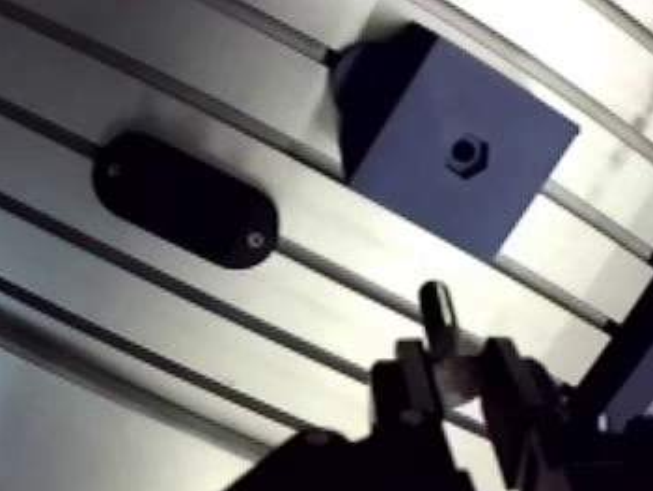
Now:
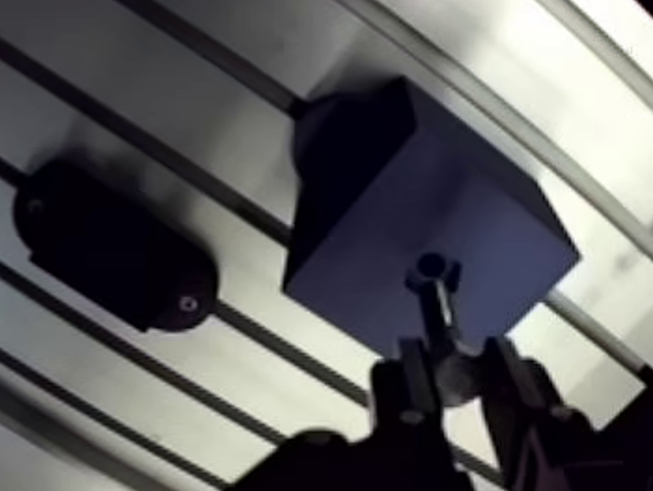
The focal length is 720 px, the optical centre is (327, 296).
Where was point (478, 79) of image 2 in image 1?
[474, 18]
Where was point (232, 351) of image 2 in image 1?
[296, 285]
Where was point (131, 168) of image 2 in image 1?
[196, 129]
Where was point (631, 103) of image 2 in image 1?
[598, 22]
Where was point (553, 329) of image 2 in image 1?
[568, 227]
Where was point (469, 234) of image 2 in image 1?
[489, 119]
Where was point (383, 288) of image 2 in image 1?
[428, 173]
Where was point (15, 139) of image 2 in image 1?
[90, 116]
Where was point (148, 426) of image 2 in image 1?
[223, 372]
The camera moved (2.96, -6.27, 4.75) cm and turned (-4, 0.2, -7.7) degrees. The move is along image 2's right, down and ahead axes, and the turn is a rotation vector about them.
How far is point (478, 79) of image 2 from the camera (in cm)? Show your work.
Match in image 1: (474, 18)
Lens distortion: too large to triangulate
Depth by eye ≈ 27.3 cm
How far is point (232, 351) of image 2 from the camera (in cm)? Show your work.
Match in image 1: (296, 285)
Lens distortion: small
With the camera's turn undone = (296, 285) rotated by (4, -0.2, 7.7) degrees = (299, 230)
Shift in y = 230 - 351 = -121 px
Pixels from centre = 230 - 296 = -66 px
Depth = (focal length × move down - pixels from centre × move ahead) / shift = (720 × (-6.27) - (-66) × 4.75) / (-121) = (-4514.4 - (-313.5)) / (-121) = -4200.9 / (-121) = 34.7 cm
